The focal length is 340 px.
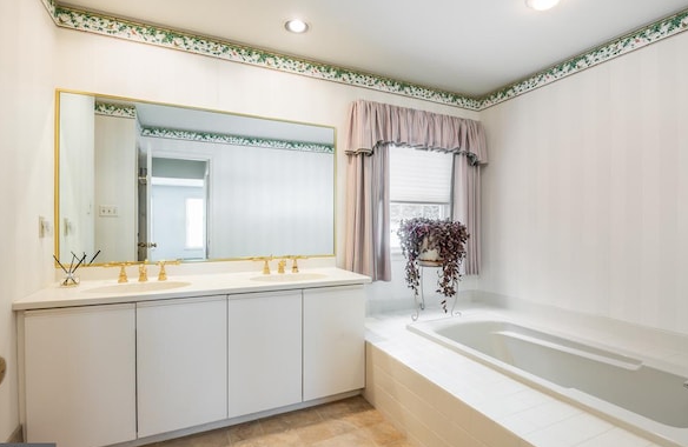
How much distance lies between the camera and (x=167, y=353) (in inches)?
68.7

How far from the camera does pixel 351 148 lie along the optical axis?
2674 mm

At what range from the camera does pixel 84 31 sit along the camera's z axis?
2029 mm

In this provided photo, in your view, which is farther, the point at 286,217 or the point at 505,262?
the point at 505,262

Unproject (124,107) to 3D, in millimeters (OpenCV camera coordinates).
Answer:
(-1340, -709, 2119)

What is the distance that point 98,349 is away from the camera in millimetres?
1626

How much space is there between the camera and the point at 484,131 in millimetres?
3237

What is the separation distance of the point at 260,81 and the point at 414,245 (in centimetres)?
165

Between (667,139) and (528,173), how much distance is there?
3.06ft

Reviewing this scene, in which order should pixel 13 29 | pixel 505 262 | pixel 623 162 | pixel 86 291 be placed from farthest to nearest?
pixel 505 262
pixel 623 162
pixel 86 291
pixel 13 29

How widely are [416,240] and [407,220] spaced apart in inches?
8.9

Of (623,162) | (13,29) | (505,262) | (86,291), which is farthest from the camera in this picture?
(505,262)

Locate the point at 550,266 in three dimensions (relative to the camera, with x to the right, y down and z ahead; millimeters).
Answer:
(1639, 341, 2645)

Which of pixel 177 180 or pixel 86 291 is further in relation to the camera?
pixel 177 180

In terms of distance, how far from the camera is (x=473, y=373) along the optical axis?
172 cm

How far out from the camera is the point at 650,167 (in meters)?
2.05

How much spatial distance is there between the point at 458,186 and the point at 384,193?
81 cm

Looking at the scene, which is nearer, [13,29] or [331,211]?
[13,29]

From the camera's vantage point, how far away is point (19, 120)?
1562mm

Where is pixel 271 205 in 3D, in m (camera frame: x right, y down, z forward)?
(-0.52, -0.13, 2.49)

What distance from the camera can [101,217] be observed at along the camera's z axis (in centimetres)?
206

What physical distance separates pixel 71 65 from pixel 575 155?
3.34 meters

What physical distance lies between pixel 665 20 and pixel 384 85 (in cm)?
181
